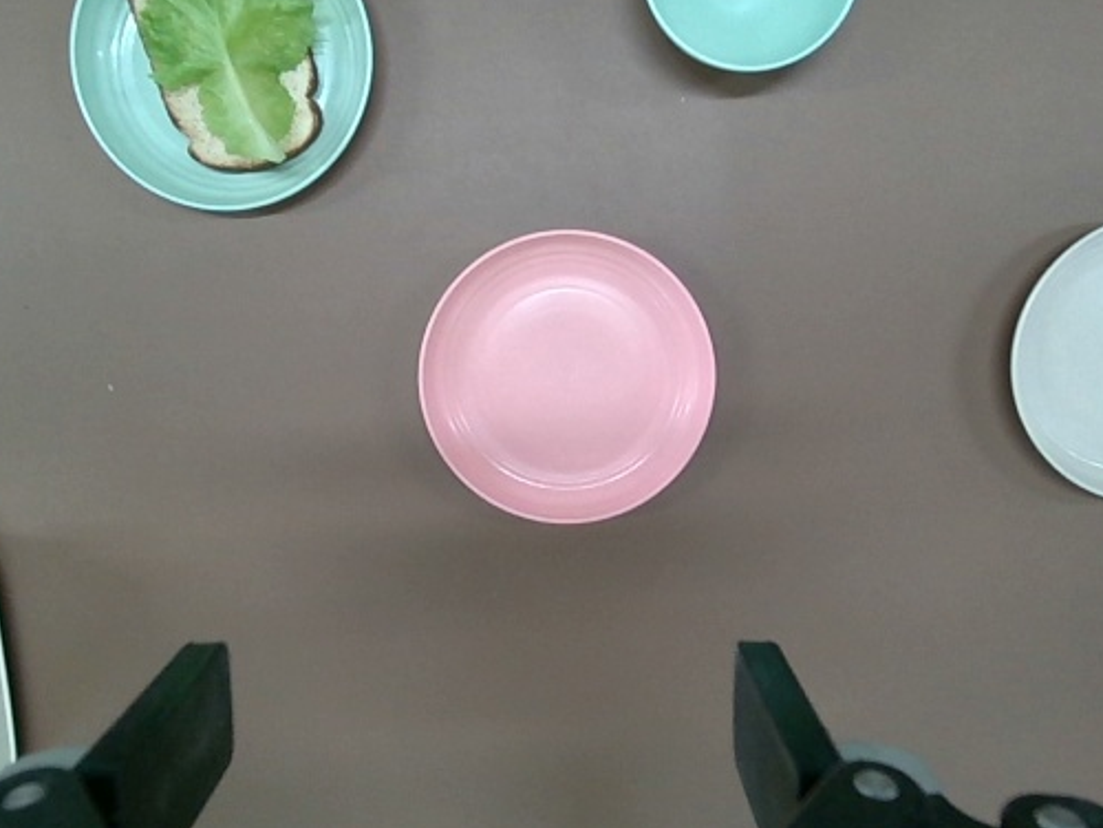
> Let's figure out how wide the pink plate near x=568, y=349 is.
19.6 cm
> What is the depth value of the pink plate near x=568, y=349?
59.0 cm
